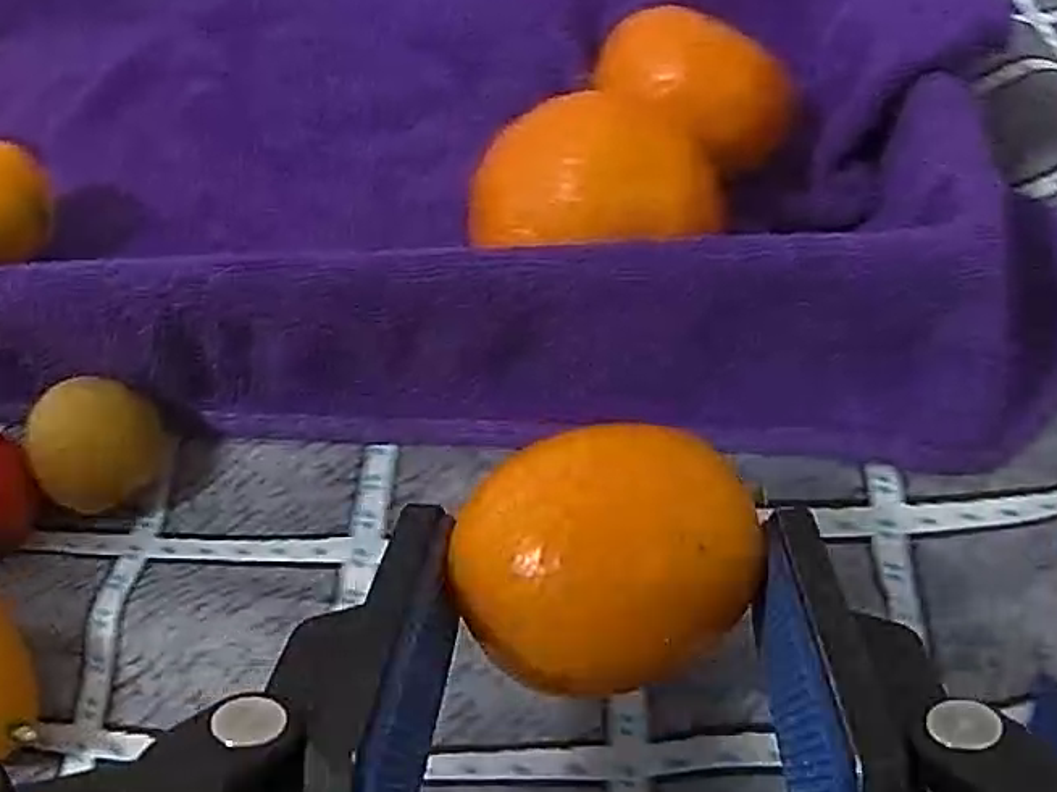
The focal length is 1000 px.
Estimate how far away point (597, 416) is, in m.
0.162
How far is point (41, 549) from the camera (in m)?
0.155
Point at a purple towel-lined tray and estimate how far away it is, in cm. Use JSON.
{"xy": [260, 78], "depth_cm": 25.6}
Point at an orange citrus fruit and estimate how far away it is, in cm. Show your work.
Location: (672, 57)
Endpoints: (617, 24), (785, 137)
Apparent span = sqrt((785 - 617)**2 + (137 - 24)**2) = 202 px
True span ~ 4.0 cm
Depth = focal length * true span / apparent span = 1000 * 4.0 / 202 = 19.8 cm
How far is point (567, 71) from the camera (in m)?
0.240
